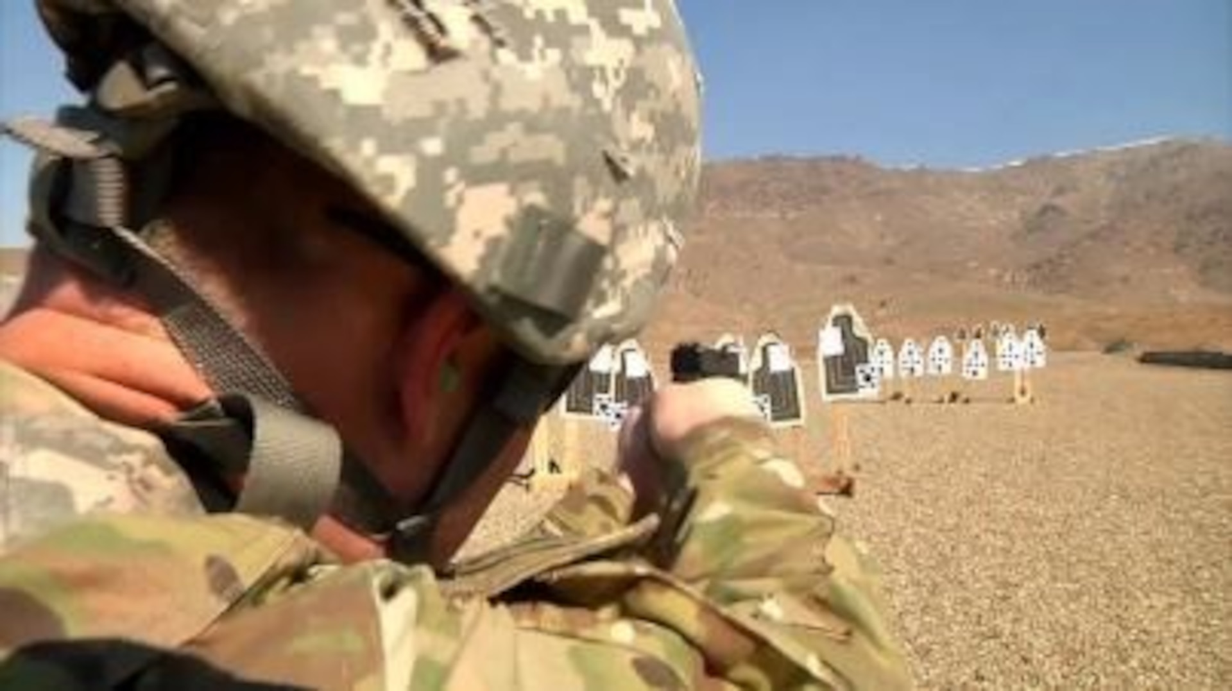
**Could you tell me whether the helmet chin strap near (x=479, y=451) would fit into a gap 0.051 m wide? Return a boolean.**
True

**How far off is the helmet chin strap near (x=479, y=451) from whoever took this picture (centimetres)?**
~121.7 cm

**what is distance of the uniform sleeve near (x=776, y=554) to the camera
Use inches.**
~50.8 in

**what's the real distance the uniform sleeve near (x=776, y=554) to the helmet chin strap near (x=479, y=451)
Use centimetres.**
~19.8 cm

